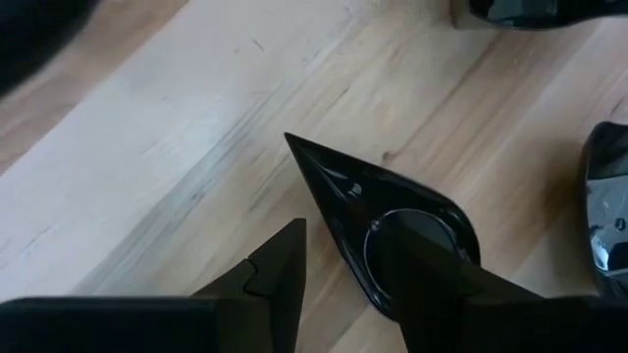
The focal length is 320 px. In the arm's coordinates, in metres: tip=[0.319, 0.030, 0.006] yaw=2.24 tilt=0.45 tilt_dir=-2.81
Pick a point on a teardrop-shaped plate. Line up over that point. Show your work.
Teardrop-shaped plate: at (383, 226)
Spot straight below the gripper: (345, 235)
Gap right in the image ≈ 0.010 m
Gap up in the image ≈ 0.003 m
Image right, in the arm's axes = (cos(yaw), sin(yaw)) = (cos(2.24), sin(2.24)) = (-0.620, 0.784)
Image up, in the arm's axes = (-sin(yaw), cos(yaw)) = (-0.784, -0.620)
Move = gap right · image right + gap up · image up = 0.010 · (-0.620, 0.784) + 0.003 · (-0.784, -0.620) = (-0.009, 0.006) m
Target = tip + move = (0.319, 0.030) + (-0.009, 0.006) = (0.310, 0.036) m
Distance to move = √((-0.009)² + 0.006²) = 0.011 m
Lined up before the move (within 0.02 m)? 0.011 < 0.02, so yes
